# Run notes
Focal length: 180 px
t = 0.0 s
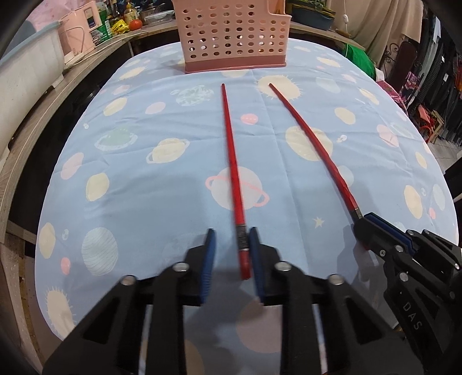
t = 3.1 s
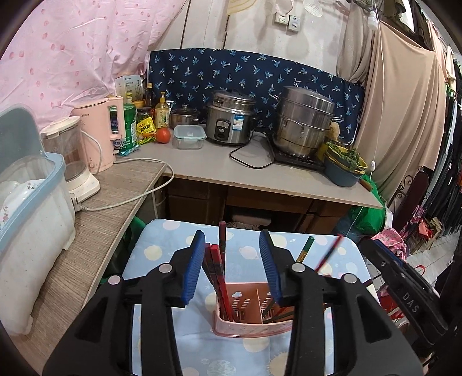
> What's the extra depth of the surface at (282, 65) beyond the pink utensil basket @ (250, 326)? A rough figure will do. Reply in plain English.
Just about 66 cm.
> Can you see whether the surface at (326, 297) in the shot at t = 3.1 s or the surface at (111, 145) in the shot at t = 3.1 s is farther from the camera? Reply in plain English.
The surface at (111, 145) in the shot at t = 3.1 s lies farther out.
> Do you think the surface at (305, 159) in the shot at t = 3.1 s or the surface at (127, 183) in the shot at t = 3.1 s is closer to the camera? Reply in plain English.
The surface at (127, 183) in the shot at t = 3.1 s is nearer.
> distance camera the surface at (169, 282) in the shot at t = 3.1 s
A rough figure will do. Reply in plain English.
Approximately 7 cm.
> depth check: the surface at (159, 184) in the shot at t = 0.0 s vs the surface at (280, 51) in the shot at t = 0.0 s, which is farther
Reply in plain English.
The surface at (280, 51) in the shot at t = 0.0 s, by depth.
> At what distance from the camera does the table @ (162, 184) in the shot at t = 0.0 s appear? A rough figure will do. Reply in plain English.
15 cm, roughly.
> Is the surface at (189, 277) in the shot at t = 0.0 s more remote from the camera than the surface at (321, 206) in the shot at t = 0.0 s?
No
